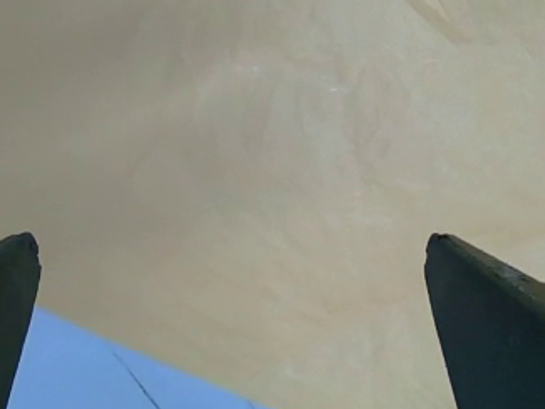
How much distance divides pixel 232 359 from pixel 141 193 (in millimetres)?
96

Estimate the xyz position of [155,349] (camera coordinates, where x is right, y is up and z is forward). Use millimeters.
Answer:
(-53, -65, 298)

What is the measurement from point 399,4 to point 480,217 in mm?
99

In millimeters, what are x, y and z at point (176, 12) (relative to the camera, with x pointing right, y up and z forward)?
(-33, 66, 222)

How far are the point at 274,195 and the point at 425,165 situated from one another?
0.060 meters

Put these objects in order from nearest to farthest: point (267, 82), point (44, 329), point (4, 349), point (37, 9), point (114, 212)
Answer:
point (4, 349), point (37, 9), point (267, 82), point (114, 212), point (44, 329)

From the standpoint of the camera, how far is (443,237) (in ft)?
0.467

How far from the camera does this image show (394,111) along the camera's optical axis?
0.249 metres

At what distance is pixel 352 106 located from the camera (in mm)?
246

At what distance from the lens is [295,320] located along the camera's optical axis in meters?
0.297

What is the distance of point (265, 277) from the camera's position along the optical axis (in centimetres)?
28.3

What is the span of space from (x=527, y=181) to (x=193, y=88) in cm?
14.0

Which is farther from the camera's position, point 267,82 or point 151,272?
point 151,272

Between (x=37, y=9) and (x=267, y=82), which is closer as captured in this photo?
(x=37, y=9)

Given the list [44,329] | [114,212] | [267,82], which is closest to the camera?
[267,82]

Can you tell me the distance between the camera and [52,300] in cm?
27.9

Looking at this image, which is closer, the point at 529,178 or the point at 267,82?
the point at 267,82

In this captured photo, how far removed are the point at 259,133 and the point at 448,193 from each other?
0.270 ft

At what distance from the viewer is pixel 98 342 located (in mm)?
294

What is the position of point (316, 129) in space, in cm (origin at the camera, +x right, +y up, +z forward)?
(1.6, 2.8, 24.9)

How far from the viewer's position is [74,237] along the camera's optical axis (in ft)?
0.865

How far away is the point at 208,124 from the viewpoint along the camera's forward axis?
244 mm

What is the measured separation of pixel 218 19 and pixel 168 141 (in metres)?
0.050
